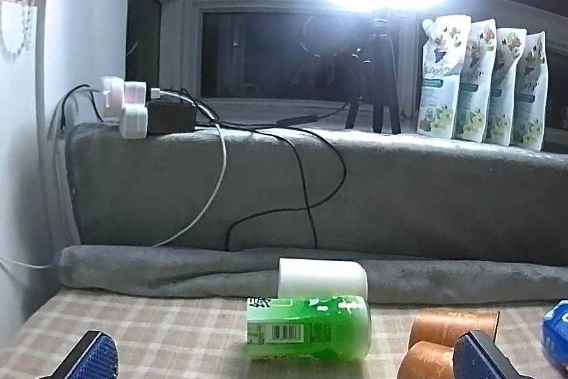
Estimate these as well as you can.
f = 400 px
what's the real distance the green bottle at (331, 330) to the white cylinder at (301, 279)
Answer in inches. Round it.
3 inches
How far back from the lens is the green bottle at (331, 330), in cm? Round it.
36 centimetres
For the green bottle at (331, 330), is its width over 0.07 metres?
nope
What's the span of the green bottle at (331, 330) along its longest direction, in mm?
115 millimetres
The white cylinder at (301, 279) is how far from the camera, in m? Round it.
0.42 metres
